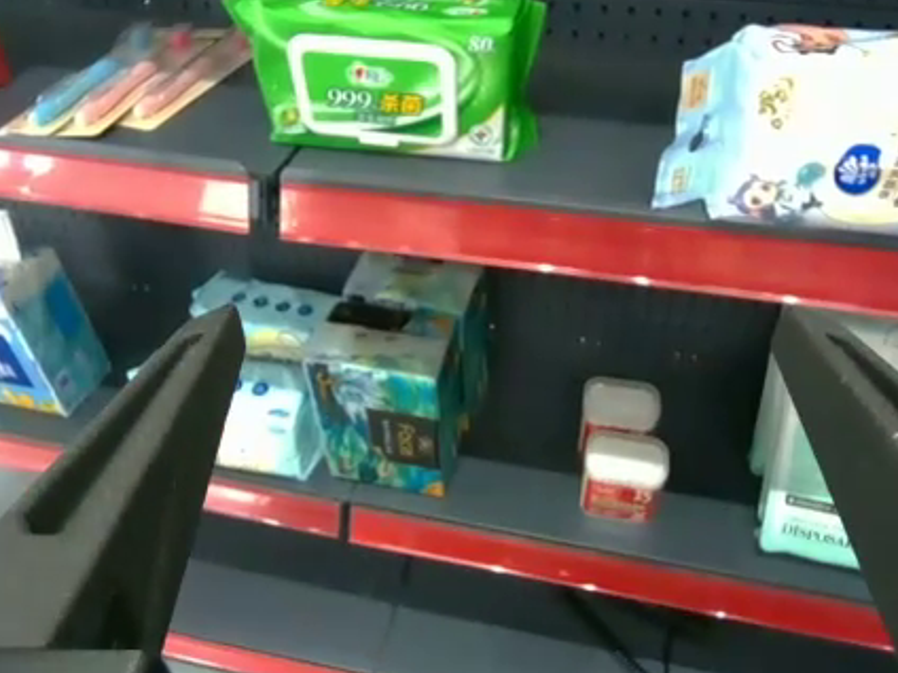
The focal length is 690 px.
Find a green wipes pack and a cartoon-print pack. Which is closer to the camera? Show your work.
Green wipes pack: at (386, 66), depth ≈ 44.8 cm
Cartoon-print pack: at (886, 136), depth ≈ 38.1 cm
Compare the depths: 38.1 < 44.8
Closer to the camera: cartoon-print pack
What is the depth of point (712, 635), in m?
0.976
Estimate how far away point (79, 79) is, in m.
0.556
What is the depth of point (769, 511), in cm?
69.1
